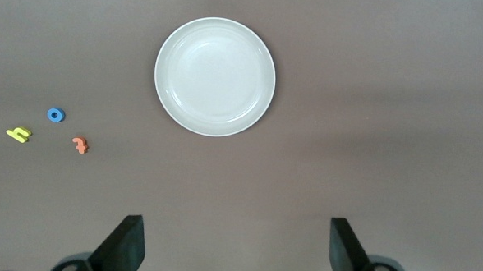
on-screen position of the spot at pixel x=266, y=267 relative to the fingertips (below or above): Below
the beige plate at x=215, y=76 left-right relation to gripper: Left
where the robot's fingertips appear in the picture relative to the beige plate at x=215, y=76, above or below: Below
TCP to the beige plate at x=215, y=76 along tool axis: 39 cm
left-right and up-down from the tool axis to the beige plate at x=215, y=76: Left by 6 cm; up by 7 cm
